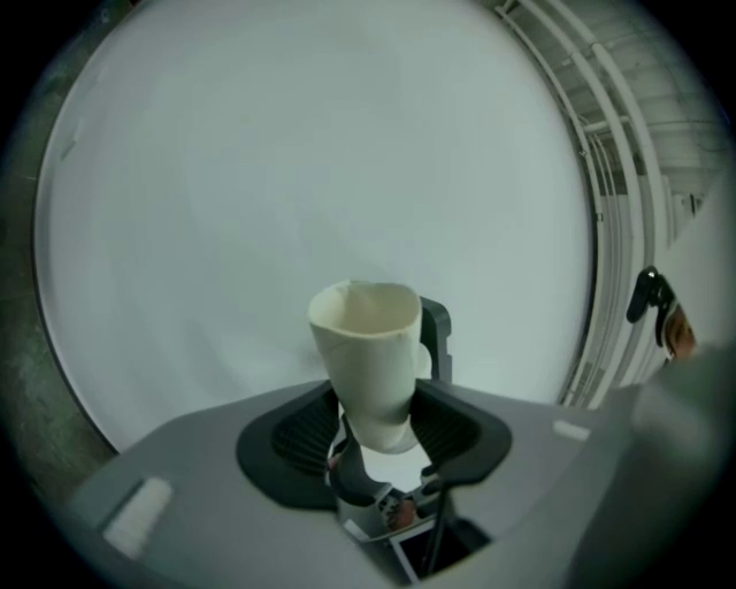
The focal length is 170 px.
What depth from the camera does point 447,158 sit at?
0.236 m

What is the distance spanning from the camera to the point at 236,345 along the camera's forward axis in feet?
0.652

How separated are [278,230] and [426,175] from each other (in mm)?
231

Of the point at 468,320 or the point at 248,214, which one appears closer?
the point at 248,214

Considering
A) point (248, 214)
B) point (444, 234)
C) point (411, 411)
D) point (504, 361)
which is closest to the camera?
point (411, 411)

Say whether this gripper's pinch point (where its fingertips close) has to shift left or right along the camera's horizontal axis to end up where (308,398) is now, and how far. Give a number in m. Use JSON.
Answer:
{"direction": "left", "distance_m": 0.039}

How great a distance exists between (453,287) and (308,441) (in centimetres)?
27.2

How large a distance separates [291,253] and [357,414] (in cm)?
19.3

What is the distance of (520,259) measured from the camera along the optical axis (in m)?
0.302

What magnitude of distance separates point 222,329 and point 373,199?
0.891 feet

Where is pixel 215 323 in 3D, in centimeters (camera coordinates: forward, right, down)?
(18.7, -20.7, 4.0)

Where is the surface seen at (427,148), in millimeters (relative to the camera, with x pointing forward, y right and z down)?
(226, 94, -237)

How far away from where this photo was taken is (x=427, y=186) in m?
0.235

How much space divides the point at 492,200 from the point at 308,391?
40.0 cm

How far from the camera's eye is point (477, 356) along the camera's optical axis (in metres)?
0.298

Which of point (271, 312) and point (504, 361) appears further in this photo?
point (504, 361)

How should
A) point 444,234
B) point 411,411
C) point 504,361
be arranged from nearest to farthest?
point 411,411 → point 444,234 → point 504,361

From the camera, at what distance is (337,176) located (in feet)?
0.672

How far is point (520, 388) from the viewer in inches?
14.71

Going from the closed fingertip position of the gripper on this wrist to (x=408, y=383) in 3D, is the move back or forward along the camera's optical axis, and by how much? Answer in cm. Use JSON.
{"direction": "back", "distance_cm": 2.4}

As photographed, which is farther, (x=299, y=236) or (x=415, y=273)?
(x=415, y=273)

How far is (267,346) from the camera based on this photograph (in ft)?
0.695

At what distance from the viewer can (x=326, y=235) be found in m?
0.214

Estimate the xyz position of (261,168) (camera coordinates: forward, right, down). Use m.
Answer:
(0.179, -0.143, -0.168)

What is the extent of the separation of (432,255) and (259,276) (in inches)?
9.67

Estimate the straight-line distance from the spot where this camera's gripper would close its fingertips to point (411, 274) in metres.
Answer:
0.169

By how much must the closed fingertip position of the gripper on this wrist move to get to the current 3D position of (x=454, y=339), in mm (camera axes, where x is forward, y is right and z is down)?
(169, 140, 26)
